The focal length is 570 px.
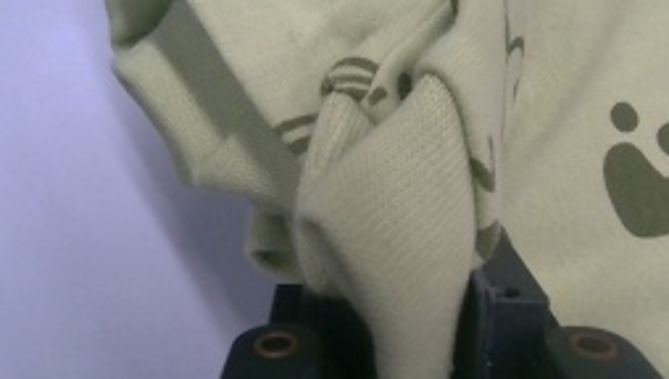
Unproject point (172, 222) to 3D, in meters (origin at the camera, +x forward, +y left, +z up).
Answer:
(0.156, 0.044, -0.009)

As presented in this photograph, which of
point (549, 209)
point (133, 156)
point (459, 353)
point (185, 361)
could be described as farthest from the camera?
point (133, 156)

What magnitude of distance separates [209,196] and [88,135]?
42 millimetres

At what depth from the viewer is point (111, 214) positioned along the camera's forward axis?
0.158 m

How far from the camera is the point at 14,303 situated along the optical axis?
15.1 centimetres

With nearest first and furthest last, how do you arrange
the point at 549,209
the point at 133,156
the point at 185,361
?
the point at 549,209
the point at 185,361
the point at 133,156

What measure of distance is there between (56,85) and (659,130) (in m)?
0.163

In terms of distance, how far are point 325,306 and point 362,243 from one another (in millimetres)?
15

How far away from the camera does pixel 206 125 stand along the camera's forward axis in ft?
0.337

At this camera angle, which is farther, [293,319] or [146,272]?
[146,272]

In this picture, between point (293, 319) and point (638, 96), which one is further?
point (638, 96)

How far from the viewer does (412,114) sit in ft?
0.244

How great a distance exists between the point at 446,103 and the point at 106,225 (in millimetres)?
114

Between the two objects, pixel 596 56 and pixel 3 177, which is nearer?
pixel 596 56

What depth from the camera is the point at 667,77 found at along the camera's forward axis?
0.127m

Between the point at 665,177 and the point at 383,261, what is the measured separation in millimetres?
80

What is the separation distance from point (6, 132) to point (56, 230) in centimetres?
3.6

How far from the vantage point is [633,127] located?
12.3 cm

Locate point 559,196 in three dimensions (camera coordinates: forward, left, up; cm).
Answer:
(12.0, -4.8, -0.1)

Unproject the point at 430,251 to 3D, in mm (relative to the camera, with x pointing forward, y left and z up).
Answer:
(74, -13, -8)

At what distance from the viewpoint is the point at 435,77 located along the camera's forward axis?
3.07 inches

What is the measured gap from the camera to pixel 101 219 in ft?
0.518

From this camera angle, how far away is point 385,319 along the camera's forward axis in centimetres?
7.3
